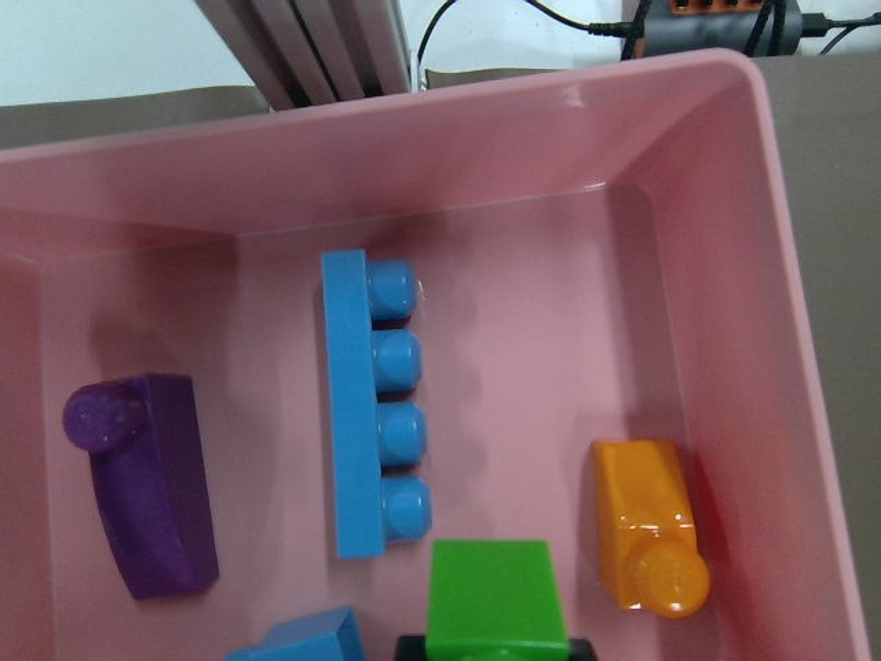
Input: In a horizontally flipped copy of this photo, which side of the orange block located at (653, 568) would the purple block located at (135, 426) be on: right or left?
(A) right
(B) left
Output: A
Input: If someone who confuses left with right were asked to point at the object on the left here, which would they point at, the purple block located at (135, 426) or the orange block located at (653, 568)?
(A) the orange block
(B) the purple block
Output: A
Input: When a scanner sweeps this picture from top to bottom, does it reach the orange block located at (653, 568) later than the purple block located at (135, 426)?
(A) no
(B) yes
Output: B
